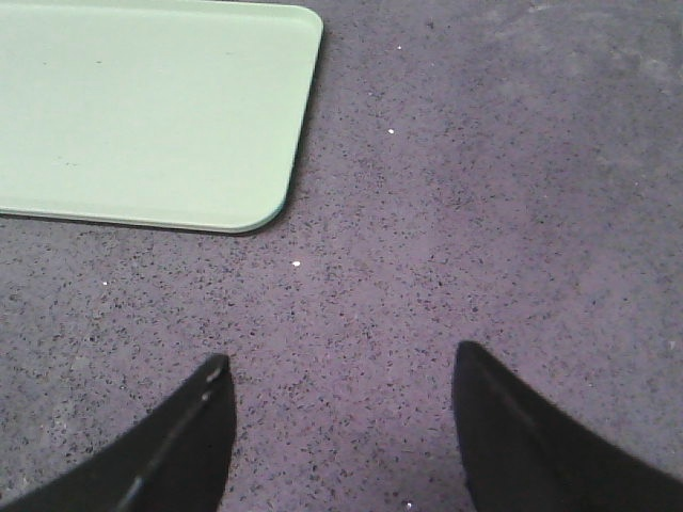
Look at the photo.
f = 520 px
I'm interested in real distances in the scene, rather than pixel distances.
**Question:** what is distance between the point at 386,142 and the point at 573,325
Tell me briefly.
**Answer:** I'd say 0.190 m.

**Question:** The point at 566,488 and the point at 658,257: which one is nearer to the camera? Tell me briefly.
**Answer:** I'd say the point at 566,488.

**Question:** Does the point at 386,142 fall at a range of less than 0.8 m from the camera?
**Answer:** Yep

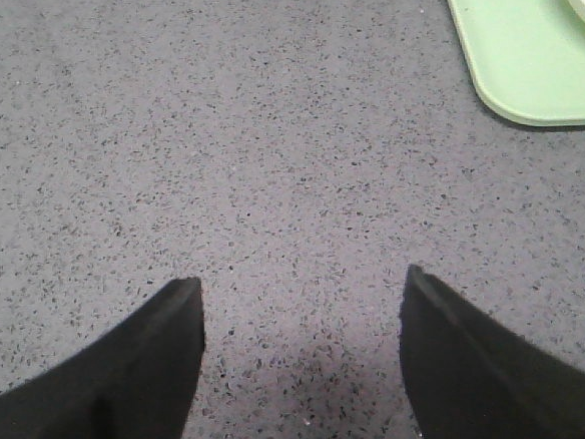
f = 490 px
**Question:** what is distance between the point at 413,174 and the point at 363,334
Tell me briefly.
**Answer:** I'd say 0.098 m.

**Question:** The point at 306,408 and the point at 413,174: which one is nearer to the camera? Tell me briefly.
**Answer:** I'd say the point at 306,408.

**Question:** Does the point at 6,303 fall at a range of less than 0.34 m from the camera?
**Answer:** Yep

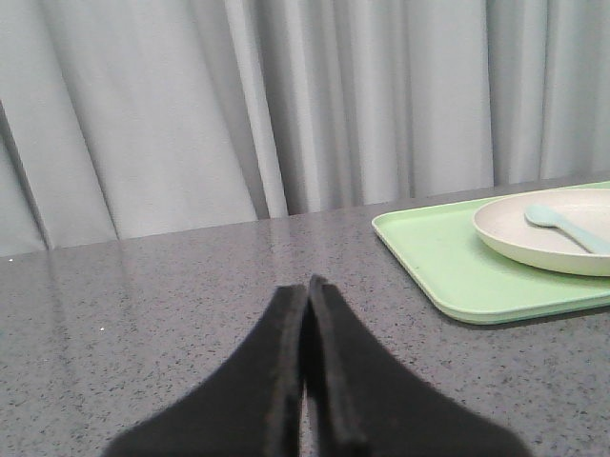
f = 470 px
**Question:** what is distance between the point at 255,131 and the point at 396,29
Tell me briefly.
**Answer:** I'd say 0.235 m.

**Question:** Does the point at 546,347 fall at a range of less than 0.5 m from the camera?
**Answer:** Yep

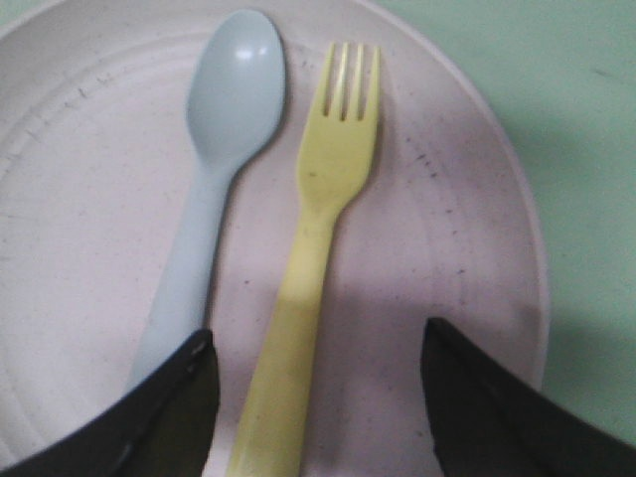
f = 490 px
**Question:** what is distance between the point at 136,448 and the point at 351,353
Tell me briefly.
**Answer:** I'd say 0.101 m.

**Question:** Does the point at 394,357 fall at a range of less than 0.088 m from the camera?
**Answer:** Nope

